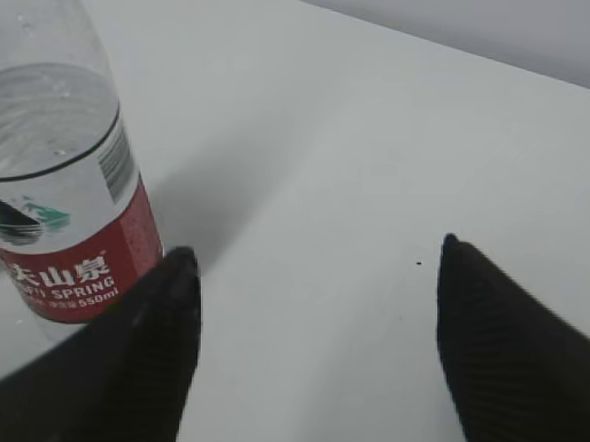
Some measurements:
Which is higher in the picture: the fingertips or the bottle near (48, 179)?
The bottle near (48, 179)
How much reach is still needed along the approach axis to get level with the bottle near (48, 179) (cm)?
Approximately 7.0 cm
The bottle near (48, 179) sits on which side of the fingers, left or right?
Left
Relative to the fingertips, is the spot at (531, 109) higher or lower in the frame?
Higher
